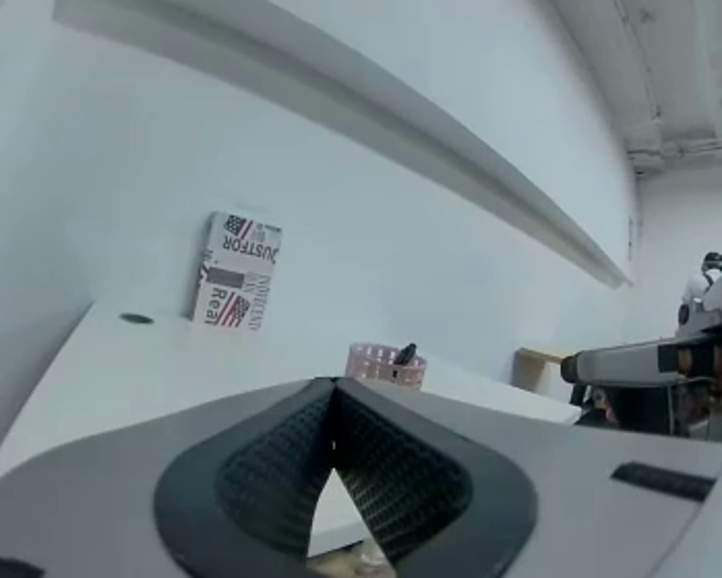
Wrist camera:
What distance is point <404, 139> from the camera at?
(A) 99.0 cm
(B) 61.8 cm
(A)
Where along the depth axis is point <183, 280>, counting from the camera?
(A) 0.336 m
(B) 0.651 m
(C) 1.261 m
(B)
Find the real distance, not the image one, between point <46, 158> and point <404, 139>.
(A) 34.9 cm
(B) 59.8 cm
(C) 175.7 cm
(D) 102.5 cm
(D)
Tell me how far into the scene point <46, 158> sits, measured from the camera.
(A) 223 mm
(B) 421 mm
(B)
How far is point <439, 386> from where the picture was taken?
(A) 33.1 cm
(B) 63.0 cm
(B)
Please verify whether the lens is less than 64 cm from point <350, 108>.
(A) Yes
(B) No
(B)
